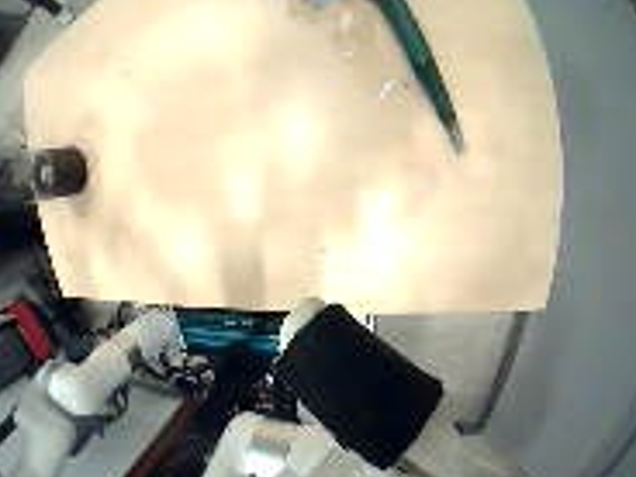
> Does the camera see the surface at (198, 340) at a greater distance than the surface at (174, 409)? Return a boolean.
false
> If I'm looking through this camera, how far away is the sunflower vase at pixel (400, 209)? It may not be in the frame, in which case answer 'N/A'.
N/A
